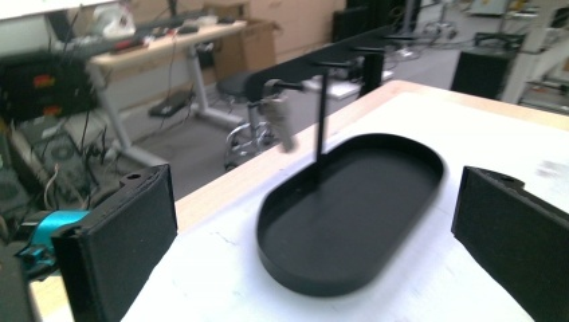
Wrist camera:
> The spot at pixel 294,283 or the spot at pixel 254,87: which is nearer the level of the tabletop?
spot at pixel 294,283
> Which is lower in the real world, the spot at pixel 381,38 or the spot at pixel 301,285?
spot at pixel 301,285
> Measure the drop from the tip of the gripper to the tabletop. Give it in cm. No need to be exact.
20
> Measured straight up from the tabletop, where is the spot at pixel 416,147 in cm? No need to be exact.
2
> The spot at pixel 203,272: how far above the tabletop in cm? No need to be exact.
0
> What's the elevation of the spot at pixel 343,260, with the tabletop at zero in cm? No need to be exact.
0
